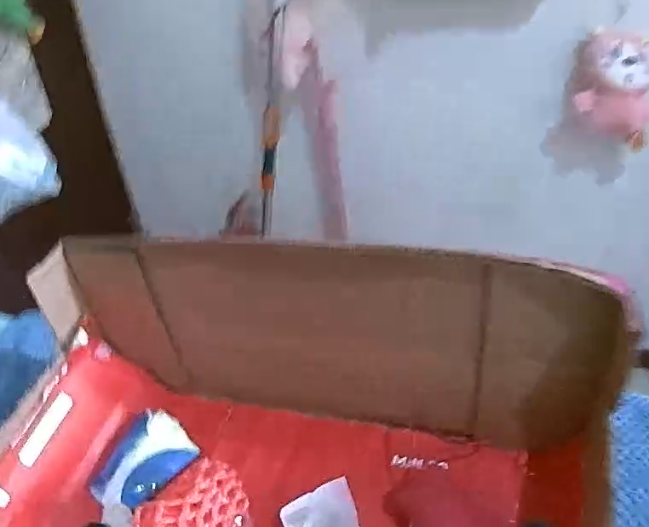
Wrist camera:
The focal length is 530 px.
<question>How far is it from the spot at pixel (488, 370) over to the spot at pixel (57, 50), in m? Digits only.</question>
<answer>1.516</answer>
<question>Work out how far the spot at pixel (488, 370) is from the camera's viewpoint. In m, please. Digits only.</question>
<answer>0.279</answer>
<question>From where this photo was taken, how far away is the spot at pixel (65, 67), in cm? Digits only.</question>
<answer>134.8</answer>
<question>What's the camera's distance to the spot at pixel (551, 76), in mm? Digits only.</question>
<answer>1020</answer>
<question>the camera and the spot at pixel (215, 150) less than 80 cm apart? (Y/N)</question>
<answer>N</answer>
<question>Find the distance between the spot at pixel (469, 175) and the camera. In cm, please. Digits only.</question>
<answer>123.2</answer>
